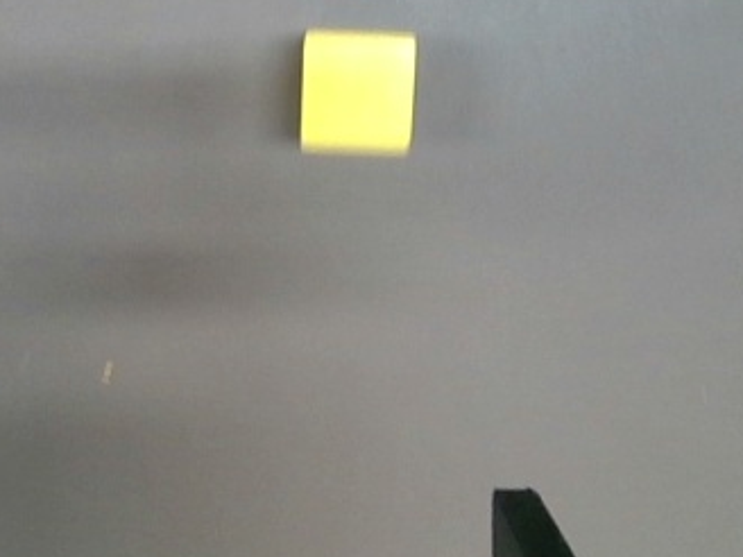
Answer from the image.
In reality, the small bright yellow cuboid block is 0.049 meters wide.
